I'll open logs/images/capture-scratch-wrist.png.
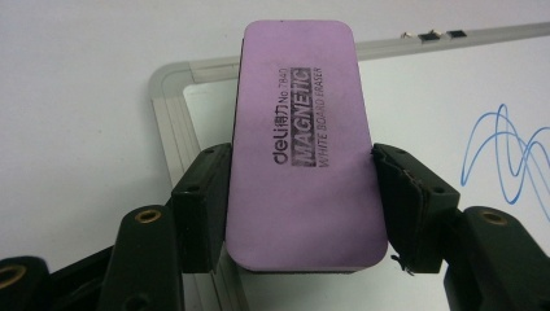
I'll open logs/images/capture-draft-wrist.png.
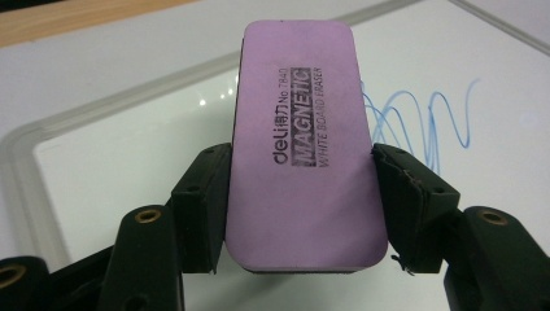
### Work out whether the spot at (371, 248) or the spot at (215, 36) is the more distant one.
the spot at (215, 36)

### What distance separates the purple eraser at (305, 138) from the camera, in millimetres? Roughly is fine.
89 millimetres

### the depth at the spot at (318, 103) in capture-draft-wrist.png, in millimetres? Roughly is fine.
95 millimetres

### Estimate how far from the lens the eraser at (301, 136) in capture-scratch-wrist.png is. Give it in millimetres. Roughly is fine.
91 millimetres

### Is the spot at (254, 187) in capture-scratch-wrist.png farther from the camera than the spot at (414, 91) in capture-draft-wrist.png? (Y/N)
N

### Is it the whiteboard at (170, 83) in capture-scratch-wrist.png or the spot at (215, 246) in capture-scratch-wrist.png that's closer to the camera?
the spot at (215, 246) in capture-scratch-wrist.png

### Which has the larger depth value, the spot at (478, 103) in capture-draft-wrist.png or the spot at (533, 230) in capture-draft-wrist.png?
the spot at (478, 103) in capture-draft-wrist.png

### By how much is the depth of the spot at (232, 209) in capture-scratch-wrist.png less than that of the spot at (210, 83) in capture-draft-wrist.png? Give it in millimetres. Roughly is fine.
126 millimetres

